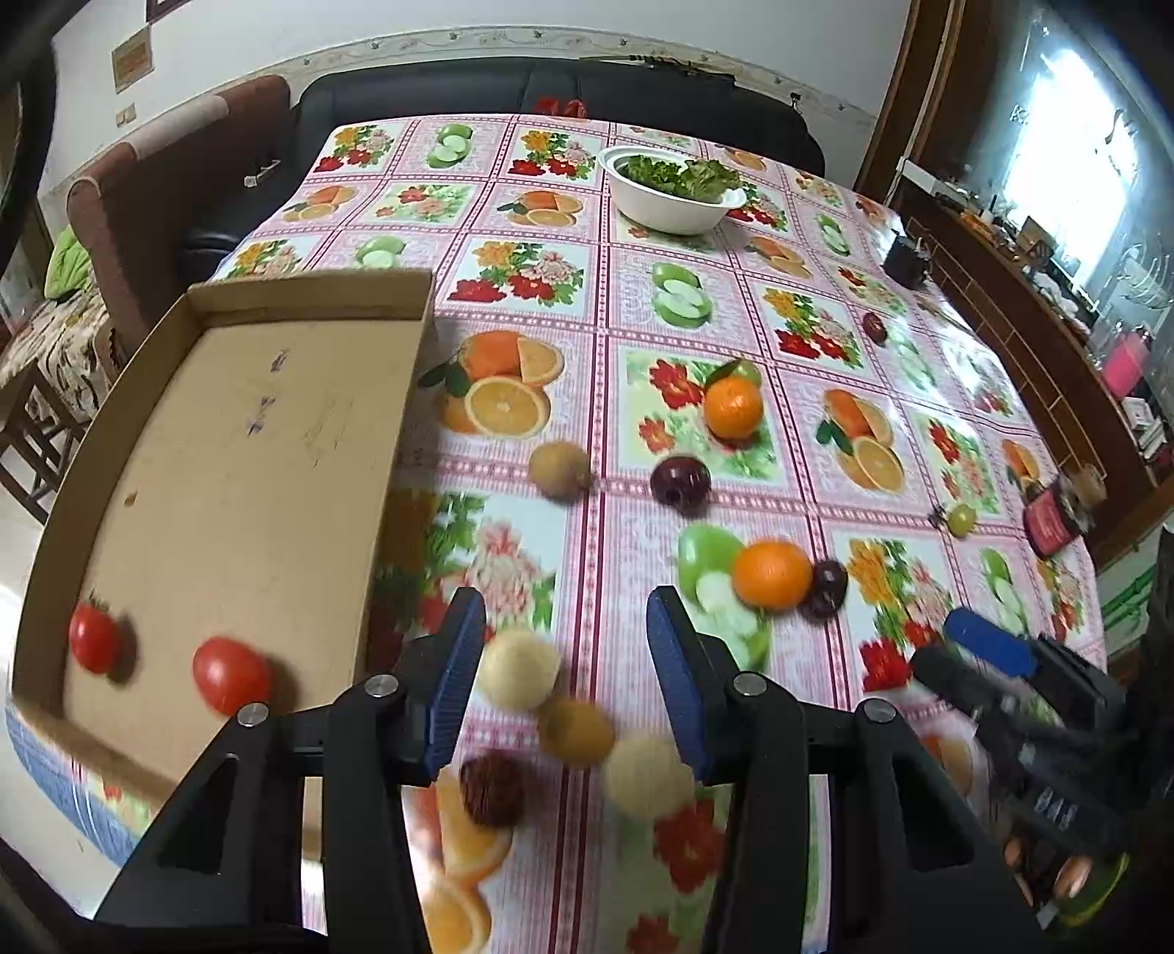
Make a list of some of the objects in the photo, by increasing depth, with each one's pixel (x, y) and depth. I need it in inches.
- red tomato: [228, 674], 4.6 in
- orange fruit: [471, 852], 4.7 in
- orange fruit: [773, 575], 6.7 in
- dark red fruit: [683, 483], 8.0 in
- orange fruit: [733, 405], 8.9 in
- orange fruit: [452, 414], 9.3 in
- orange fruit: [497, 406], 9.5 in
- orange fruit: [877, 461], 9.9 in
- orange fruit: [541, 363], 10.4 in
- orange fruit: [494, 352], 10.5 in
- orange fruit: [880, 427], 10.7 in
- orange fruit: [841, 406], 10.9 in
- white bowl: [650, 208], 13.6 in
- green leafy vegetable: [705, 181], 13.8 in
- orange fruit: [541, 217], 14.7 in
- orange fruit: [538, 199], 15.6 in

